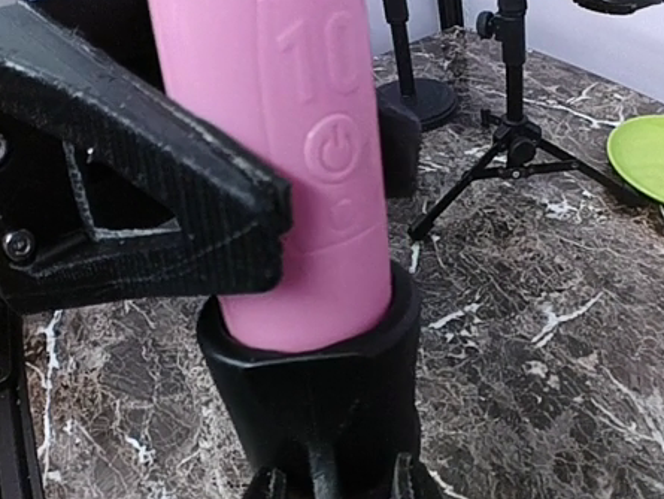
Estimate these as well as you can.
Question: depth from camera for the point at column 179, row 386
Answer: Looks like 0.350 m.

Question: Estimate the depth separation of the point at column 437, row 460 relative to the point at column 217, row 235.
Answer: By about 0.209 m.

Question: Compare the depth of the point at column 594, row 94 and the point at column 96, row 420. Which is farther?
Answer: The point at column 594, row 94 sits farther back.

